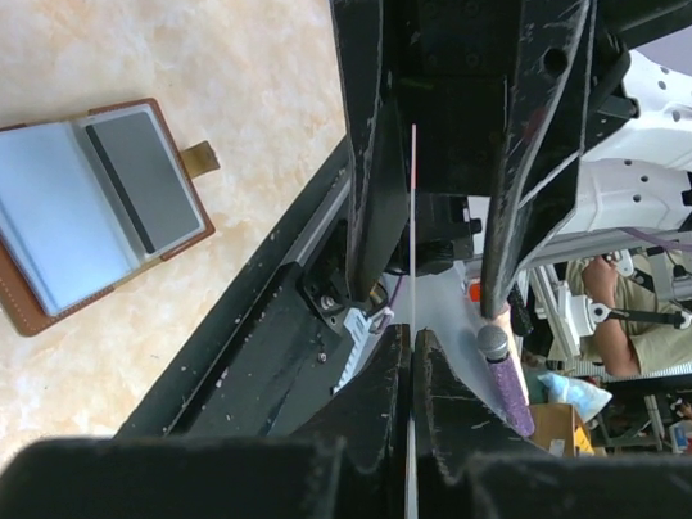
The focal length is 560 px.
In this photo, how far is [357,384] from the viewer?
101 mm

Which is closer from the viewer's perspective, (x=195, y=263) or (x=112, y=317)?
(x=112, y=317)

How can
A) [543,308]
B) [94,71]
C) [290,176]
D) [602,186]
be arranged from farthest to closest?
[543,308] → [290,176] → [602,186] → [94,71]

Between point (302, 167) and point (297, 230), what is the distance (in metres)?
0.07

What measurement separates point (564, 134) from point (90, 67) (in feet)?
1.04

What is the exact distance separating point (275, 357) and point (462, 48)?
334mm

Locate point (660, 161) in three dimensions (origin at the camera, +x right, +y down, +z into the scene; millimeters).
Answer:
(222, -70, 369)

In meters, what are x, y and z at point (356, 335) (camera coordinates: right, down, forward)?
(0.012, 0.080, 0.581)

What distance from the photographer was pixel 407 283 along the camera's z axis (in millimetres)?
706

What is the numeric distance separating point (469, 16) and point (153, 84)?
0.30 metres

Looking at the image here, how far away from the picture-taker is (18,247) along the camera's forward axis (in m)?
0.31

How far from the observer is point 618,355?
1530 mm

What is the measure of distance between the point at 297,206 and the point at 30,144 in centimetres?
26.2

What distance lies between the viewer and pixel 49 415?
30.9 cm

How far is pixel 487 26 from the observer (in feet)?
0.60

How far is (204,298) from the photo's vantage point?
0.42 meters

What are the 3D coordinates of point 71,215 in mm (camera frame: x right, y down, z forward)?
(-155, -25, 335)

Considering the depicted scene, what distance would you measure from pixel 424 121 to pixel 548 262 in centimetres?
73.6

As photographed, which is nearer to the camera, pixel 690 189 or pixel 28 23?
pixel 28 23

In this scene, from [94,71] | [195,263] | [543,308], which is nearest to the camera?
[94,71]

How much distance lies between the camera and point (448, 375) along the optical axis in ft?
0.34

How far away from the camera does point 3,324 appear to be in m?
0.30

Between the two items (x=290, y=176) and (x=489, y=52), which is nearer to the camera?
(x=489, y=52)
